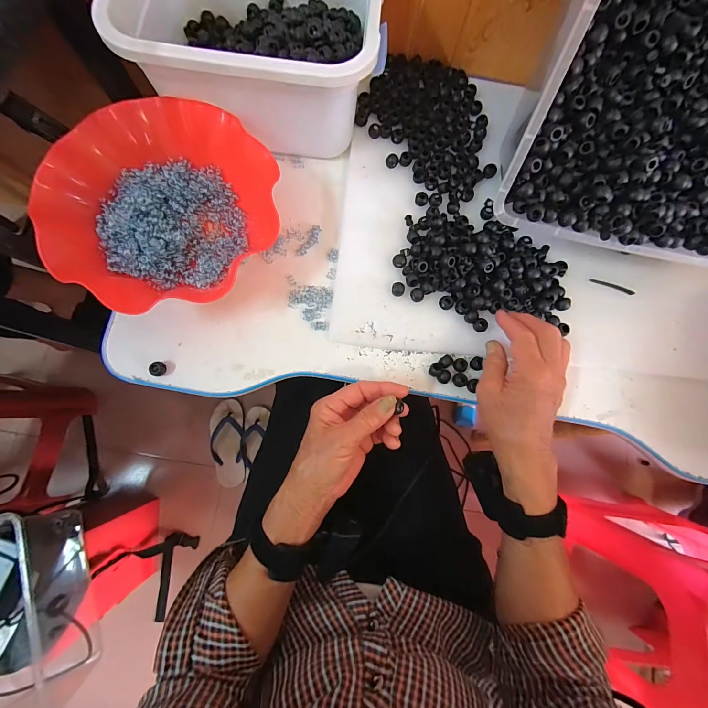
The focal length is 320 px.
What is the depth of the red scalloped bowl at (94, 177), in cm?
33.9
